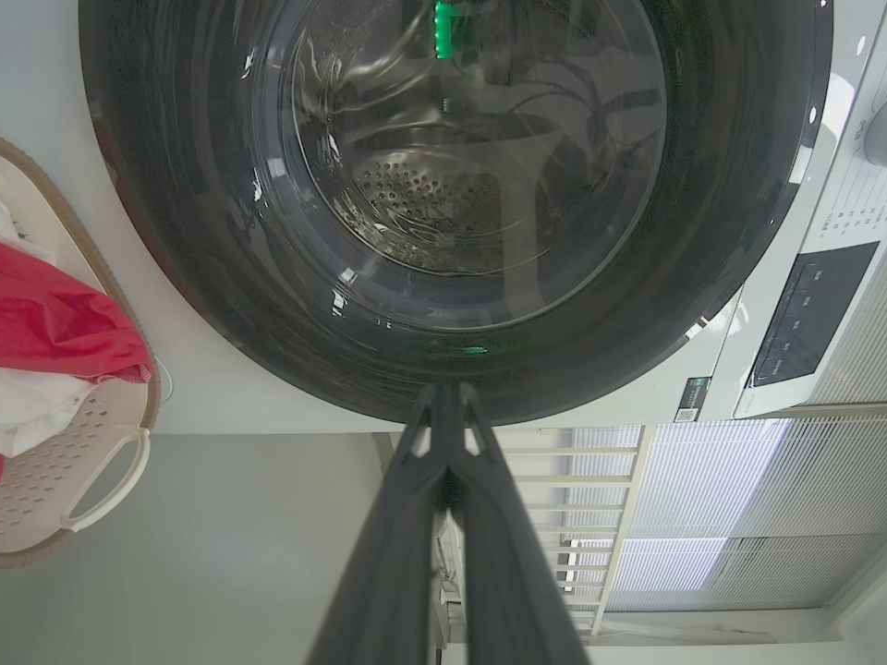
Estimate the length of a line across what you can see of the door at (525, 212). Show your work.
Real span ~ 48.3 cm
Edges: (127, 212), (780, 212)
Apparent span = 780 - 127 = 653 px
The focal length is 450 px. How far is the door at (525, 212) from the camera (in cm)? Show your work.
Depth = focal length * real span / apparent span = 450 * 48.3 / 653 = 33.3 cm
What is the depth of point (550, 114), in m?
0.338
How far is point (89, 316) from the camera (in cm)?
36.5
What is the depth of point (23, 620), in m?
0.460
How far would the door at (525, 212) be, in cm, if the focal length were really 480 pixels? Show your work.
Depth = focal length * real span / apparent span = 480 * 48.3 / 653 = 35.5 cm
